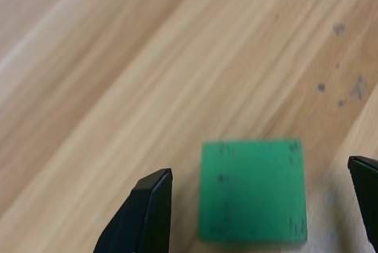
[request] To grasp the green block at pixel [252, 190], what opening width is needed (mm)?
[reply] 41 mm
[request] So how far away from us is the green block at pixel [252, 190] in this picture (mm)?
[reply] 122 mm
